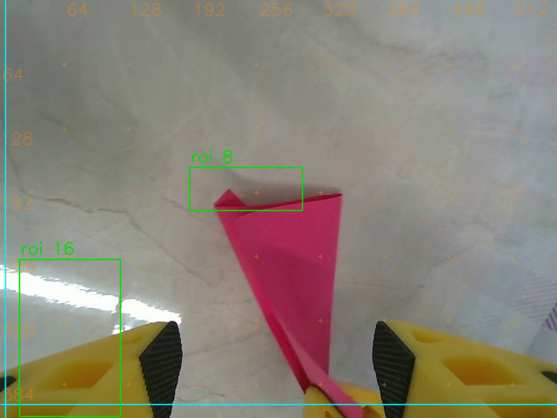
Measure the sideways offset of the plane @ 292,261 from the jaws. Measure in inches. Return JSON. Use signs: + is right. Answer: {"right_in": 0.4}
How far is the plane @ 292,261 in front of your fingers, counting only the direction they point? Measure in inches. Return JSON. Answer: {"answer_in": 3.8}
